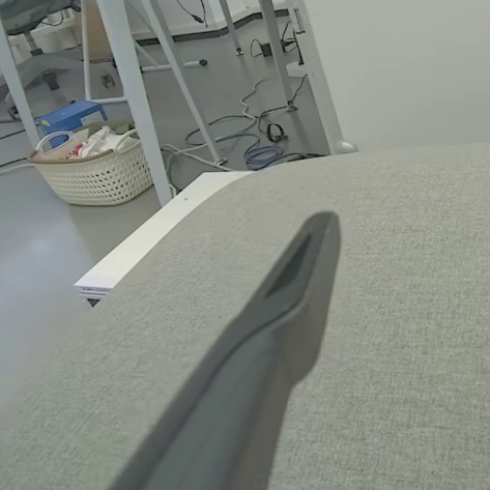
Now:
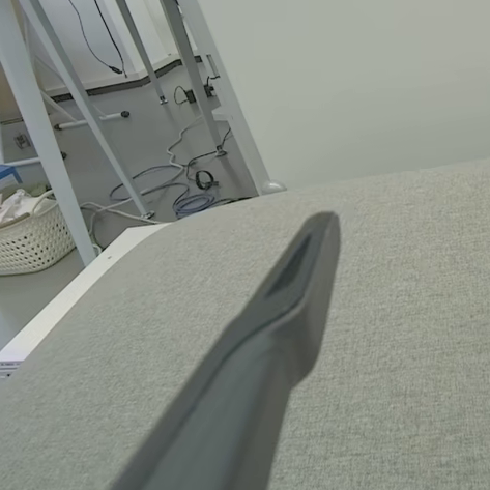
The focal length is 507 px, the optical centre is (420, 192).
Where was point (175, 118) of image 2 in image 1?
[249, 70]
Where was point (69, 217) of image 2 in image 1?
[150, 156]
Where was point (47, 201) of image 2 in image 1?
[129, 139]
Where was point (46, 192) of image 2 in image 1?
[129, 130]
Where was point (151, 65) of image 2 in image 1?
[231, 17]
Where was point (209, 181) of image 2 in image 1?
[279, 135]
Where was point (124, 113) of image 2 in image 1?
[203, 61]
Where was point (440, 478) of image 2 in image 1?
out of view
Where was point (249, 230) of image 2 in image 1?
[328, 189]
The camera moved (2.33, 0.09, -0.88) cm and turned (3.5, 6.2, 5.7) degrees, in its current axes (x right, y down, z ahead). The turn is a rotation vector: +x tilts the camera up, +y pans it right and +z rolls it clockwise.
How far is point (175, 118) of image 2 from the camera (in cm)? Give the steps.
In image 1: (249, 70)
Lens distortion: small
Without the rotation = (249, 70) rotated by (-3.5, -6.2, -5.7) degrees = (178, 118)
Disparity in x = 178 - 175 = 3 px, too small to triangulate
Depth ≈ 222.4 cm
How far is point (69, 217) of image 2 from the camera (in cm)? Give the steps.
In image 1: (150, 156)
Lens distortion: too large to triangulate
Depth ≈ 109.8 cm
